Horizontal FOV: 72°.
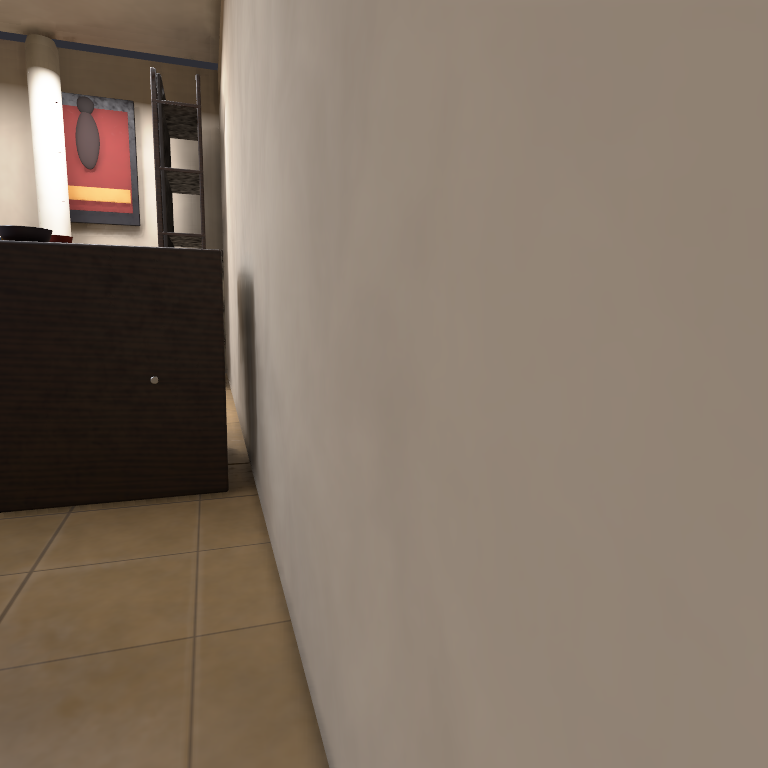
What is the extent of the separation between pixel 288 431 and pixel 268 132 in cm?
72.2

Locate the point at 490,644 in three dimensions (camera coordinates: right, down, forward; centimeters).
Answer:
(6.2, 15.3, 31.1)

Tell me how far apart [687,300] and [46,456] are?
1975 millimetres

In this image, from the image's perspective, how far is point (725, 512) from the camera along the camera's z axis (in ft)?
0.541

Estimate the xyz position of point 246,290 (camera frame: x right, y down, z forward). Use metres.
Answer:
(-0.558, -0.379, 2.150)

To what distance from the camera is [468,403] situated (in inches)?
12.89

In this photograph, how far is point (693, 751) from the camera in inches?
7.05

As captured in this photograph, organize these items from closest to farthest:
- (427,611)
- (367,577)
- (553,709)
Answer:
(553,709) → (427,611) → (367,577)

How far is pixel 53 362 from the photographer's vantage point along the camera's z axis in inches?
66.54

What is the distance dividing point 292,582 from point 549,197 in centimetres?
104.6

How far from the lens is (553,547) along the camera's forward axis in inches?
9.83

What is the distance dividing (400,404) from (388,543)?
13.7 centimetres

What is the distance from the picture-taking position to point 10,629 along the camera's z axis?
111.4 centimetres

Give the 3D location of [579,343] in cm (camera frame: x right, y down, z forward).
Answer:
(8.4, -1.7, 22.8)

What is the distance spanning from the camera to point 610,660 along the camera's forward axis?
0.708 feet

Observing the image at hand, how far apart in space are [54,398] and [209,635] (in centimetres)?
103.7

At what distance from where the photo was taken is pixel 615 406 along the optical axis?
20.8 cm

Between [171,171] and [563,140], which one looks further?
[171,171]

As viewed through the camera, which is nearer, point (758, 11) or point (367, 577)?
point (758, 11)

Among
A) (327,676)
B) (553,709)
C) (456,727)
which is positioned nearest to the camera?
(553,709)

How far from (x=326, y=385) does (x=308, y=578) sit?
0.392 meters

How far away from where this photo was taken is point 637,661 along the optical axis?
0.202 metres

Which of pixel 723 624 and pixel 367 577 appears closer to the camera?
pixel 723 624
